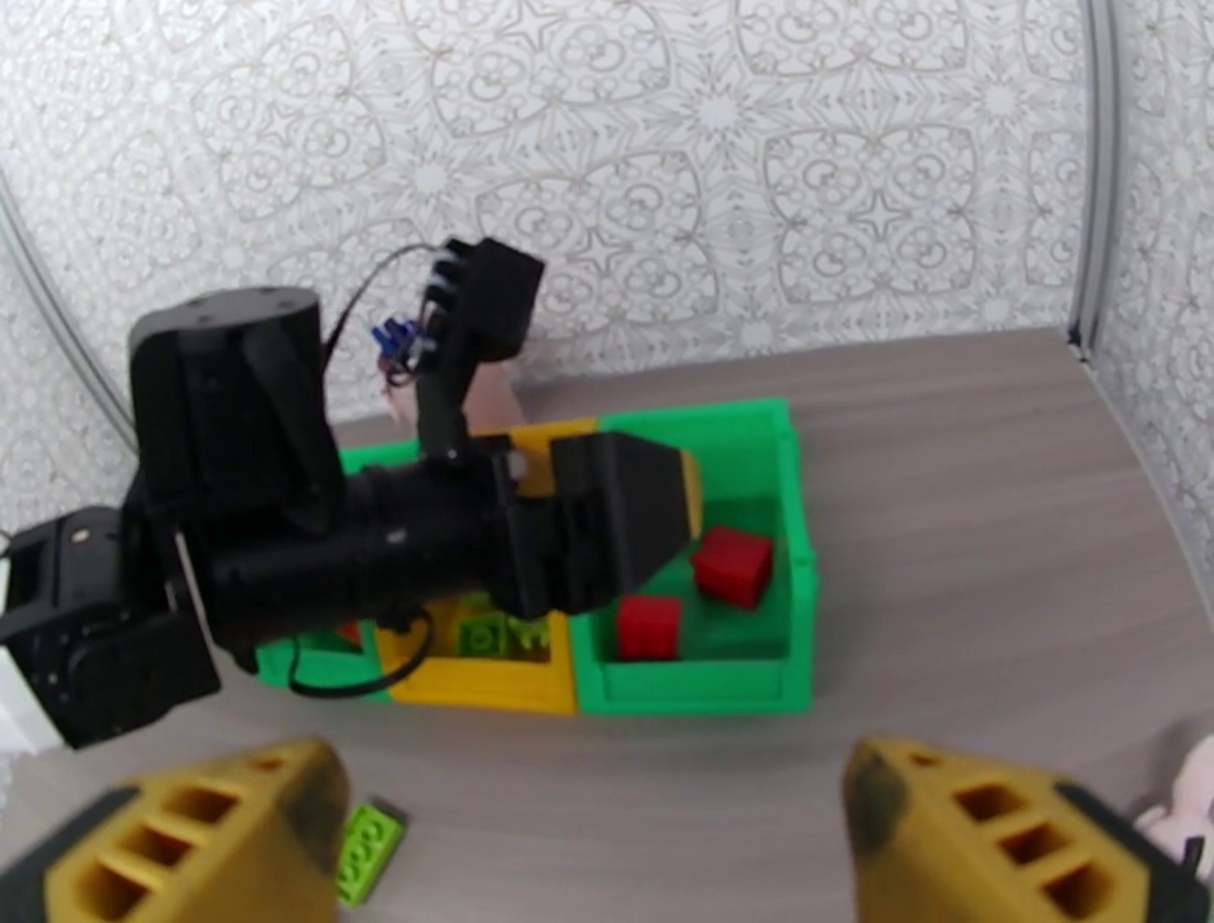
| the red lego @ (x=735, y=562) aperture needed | 1.9 in |
